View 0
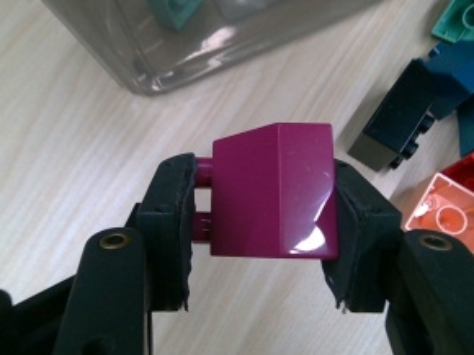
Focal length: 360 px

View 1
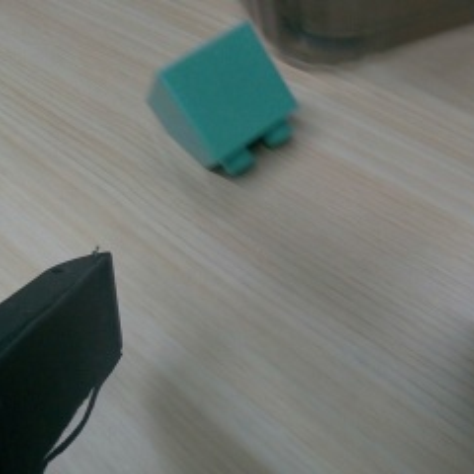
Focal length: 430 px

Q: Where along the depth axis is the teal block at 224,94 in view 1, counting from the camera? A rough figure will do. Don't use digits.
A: Twelve centimetres
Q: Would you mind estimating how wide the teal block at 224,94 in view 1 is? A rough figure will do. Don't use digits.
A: Four centimetres
